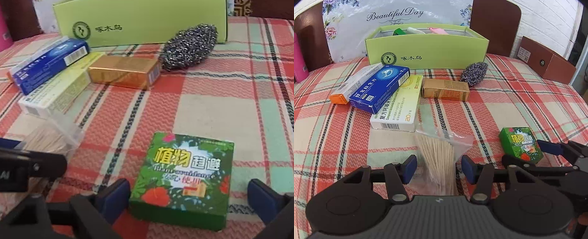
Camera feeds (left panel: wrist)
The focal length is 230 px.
Query: Given the small green box at pixel x=187, y=177 and the spot at x=251, y=153, return the one closer to the camera.
Result: I'd say the small green box at pixel x=187, y=177.
Query: camera to the spot at x=12, y=121 distance pls
(Unit: meters)
Result: About 0.27 m from the camera.
Query: Could you estimate how far the spot at x=159, y=40 is from the camera? (Unit: meters)
Result: It's roughly 0.34 m from the lens.
Query: What's the z-distance of the spot at x=86, y=77 from the camera? (Unit: meters)
Result: The spot at x=86, y=77 sits about 0.28 m away.
Query: Tell me how far into the scene the spot at x=184, y=44 sits, measured from the camera. (Unit: meters)
Result: 0.26 m or so.
Query: In terms of distance from the camera, does the spot at x=171, y=108 exceed the spot at x=67, y=195? True or false?
Result: True
Query: How far would I have to move to get from the spot at x=171, y=108 to the spot at x=67, y=195 in a straight line? (Unit: meters)
Result: I get 0.13 m.
Query: Distance of the spot at x=86, y=77 relative to the small green box at pixel x=187, y=177? (Unit: meters)
Result: I'd say 0.19 m.
